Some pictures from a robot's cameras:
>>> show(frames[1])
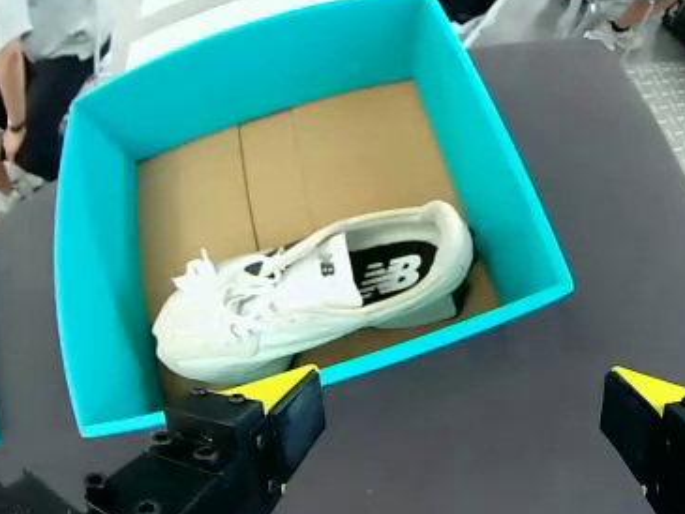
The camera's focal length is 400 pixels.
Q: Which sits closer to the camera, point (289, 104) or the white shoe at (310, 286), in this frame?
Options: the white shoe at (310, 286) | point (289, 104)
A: the white shoe at (310, 286)
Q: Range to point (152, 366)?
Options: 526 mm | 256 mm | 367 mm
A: 367 mm
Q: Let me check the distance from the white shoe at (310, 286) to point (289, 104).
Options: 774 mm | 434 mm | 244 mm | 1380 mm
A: 244 mm
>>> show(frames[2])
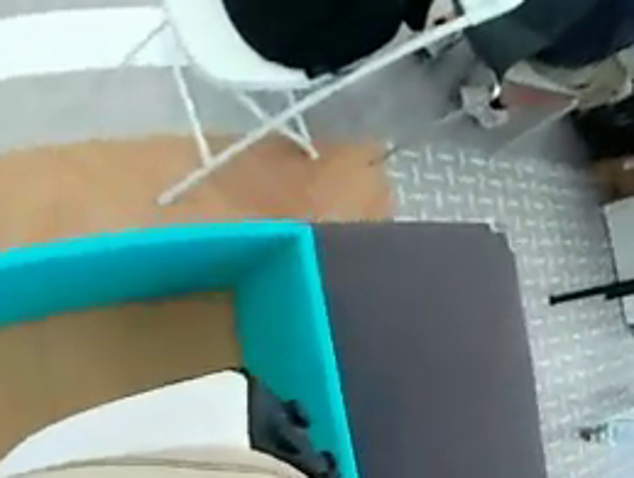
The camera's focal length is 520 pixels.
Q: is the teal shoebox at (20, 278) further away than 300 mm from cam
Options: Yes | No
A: No
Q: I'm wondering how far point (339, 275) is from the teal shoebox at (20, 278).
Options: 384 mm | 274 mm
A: 274 mm
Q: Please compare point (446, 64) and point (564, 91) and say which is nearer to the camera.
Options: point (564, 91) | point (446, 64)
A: point (564, 91)
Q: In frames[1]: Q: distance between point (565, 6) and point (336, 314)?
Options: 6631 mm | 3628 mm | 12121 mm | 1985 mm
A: 1985 mm
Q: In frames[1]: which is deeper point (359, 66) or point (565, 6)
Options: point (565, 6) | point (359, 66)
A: point (565, 6)
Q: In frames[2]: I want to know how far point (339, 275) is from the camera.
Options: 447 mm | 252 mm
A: 447 mm
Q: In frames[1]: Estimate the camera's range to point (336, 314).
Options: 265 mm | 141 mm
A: 265 mm
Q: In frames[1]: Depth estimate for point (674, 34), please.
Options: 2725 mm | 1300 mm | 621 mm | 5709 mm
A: 1300 mm
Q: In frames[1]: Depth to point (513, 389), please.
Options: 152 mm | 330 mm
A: 330 mm
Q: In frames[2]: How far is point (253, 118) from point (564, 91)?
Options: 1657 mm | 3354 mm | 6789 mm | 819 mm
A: 819 mm
